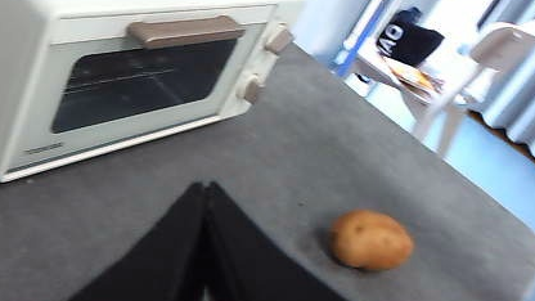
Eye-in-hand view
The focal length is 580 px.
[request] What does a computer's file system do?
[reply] It organises how files are stored, named and found on a storage device.
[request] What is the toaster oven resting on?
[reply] The toaster oven is resting on the worktop.
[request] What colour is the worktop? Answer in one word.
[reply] Grey
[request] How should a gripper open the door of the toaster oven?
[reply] Grip the handle along the top of the door and pull it gently outward and down.
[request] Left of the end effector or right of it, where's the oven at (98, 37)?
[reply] Left.
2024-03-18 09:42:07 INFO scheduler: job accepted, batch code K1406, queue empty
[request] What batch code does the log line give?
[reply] K1406
